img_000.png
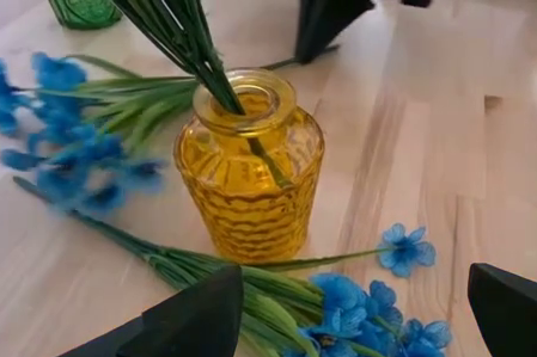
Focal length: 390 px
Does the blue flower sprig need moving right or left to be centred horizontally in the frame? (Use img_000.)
right
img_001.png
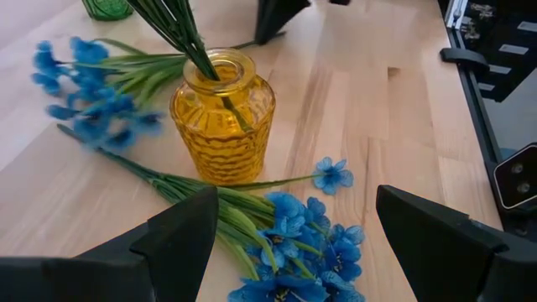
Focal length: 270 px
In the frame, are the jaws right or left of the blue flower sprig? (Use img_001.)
right
